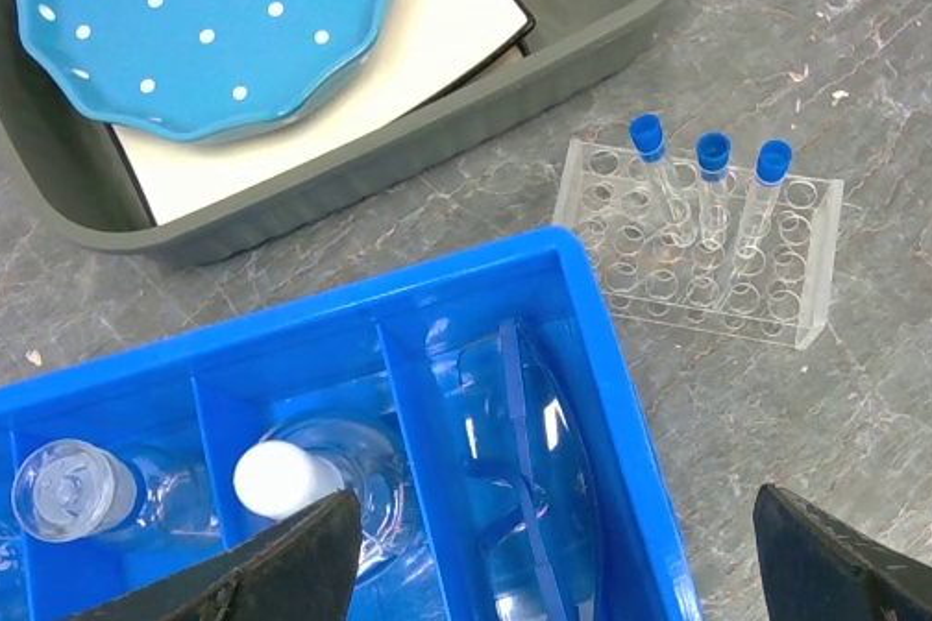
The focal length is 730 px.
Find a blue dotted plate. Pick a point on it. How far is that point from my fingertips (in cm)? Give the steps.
Where the fingertips would meet: pixel (557, 507), depth ≈ 14.9 cm
Blue dotted plate: pixel (187, 54), depth ≈ 35.6 cm
Forward = object depth - fingertip depth = 35.6 - 14.9 = 20.7 cm
Right of the fingertips ≈ -18.6 cm
Down from the fingertips ≈ -19.9 cm
Distance = √(forward² + right² + down²) = √(20.7² + (-18.6)² + (-19.9)²) = 34.2 cm
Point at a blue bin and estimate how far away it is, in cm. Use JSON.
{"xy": [372, 344], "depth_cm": 32.4}
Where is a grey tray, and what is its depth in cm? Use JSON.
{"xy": [568, 12], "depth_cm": 40.1}
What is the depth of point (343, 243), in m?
0.385
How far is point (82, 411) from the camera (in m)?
0.302
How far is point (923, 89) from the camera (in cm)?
38.6
